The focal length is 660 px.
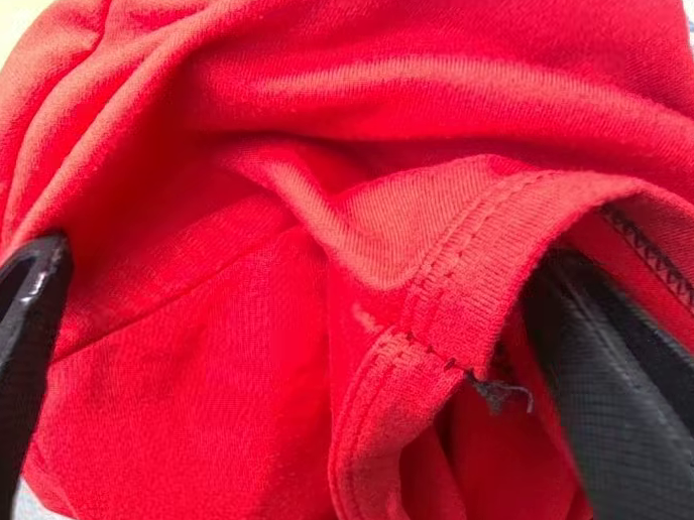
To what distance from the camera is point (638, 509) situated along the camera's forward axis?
0.09m

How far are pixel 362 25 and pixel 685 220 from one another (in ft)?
0.18

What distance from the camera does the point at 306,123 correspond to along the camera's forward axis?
11.0 centimetres

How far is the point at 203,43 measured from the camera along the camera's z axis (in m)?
0.10

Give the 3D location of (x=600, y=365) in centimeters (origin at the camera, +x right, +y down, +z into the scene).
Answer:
(3.4, 1.4, 9.5)

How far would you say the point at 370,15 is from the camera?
10.2cm

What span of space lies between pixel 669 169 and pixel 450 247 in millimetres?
39

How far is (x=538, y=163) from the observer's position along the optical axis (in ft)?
0.36

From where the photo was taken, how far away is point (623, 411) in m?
0.09

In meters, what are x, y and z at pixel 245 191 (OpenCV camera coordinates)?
(-0.020, -0.013, 0.124)

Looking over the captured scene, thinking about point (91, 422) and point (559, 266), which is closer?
point (559, 266)

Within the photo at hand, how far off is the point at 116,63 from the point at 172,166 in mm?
20

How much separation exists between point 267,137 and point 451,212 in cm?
3.7

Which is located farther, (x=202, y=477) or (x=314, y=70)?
(x=202, y=477)

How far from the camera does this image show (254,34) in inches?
4.05

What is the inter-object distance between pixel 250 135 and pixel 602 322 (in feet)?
0.21

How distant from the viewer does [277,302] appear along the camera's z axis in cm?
12.7

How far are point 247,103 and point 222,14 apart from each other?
0.01 metres

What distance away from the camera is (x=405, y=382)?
95 mm

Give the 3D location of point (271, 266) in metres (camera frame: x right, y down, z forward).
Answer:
(-0.015, 0.001, 0.127)

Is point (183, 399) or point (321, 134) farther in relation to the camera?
point (183, 399)
